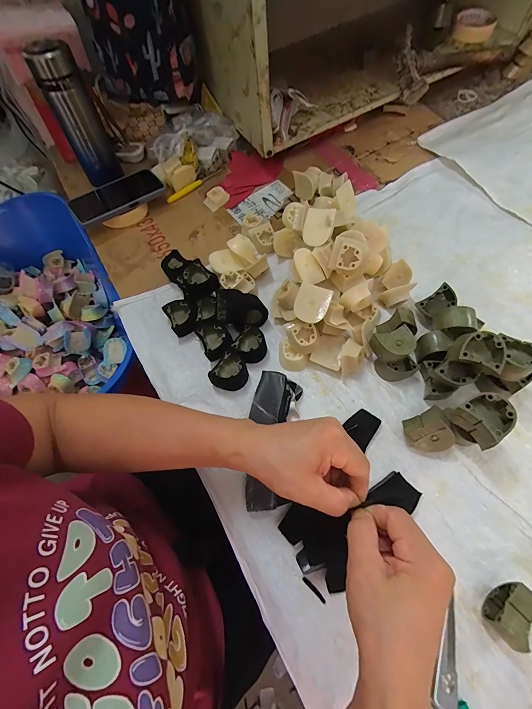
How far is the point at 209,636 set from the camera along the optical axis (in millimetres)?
355

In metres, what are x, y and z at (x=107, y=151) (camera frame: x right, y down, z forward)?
(-0.328, -0.420, 0.630)

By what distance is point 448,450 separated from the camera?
365 mm

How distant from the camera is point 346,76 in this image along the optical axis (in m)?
0.629

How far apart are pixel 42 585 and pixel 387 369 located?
1.229 feet

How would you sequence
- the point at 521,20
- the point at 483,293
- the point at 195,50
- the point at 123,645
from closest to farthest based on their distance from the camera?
the point at 123,645, the point at 483,293, the point at 195,50, the point at 521,20

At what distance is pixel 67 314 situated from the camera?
1.981ft

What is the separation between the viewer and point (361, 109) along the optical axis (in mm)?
584

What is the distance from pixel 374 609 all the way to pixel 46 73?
0.753m

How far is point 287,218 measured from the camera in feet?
1.577

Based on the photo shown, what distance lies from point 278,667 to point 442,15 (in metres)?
1.515

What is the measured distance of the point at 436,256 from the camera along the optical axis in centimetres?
47.7

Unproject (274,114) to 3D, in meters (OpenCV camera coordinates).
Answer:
(0.015, -0.408, 0.518)

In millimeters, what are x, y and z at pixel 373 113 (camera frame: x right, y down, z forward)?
(223, -500, 632)

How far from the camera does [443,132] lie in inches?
23.49

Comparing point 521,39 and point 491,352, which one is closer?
point 491,352

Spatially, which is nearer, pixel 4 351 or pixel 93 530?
pixel 93 530

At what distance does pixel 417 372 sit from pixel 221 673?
43.0cm

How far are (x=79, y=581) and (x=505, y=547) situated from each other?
393mm

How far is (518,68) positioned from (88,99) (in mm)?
876

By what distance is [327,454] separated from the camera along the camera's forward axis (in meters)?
0.250

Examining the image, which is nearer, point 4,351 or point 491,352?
point 491,352

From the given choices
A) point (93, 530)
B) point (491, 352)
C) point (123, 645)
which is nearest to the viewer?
point (123, 645)
